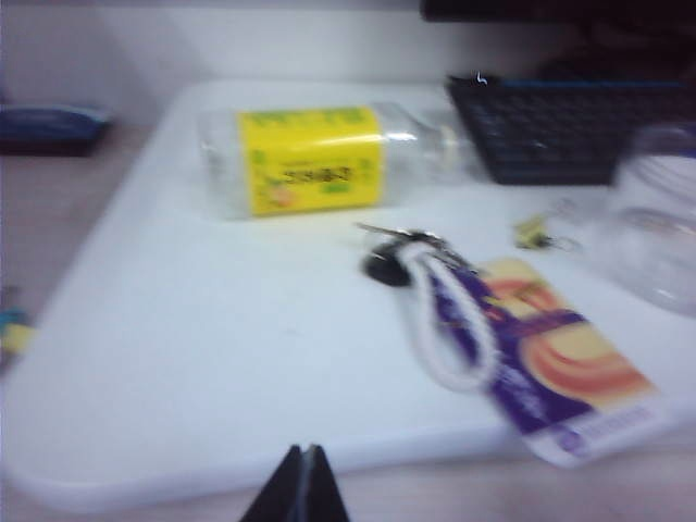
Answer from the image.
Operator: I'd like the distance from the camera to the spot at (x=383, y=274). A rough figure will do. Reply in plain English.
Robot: Roughly 0.27 metres from the viewpoint.
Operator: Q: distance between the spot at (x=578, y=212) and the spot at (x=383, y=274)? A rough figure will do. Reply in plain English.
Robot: I get 0.16 metres.
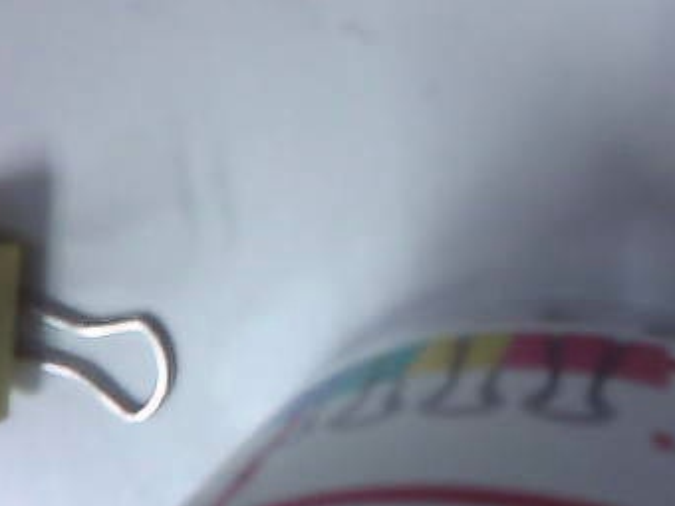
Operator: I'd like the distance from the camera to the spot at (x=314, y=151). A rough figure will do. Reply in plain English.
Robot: Roughly 0.10 metres from the viewpoint.
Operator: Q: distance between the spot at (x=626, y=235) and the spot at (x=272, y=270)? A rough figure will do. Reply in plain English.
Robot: I get 0.04 metres.
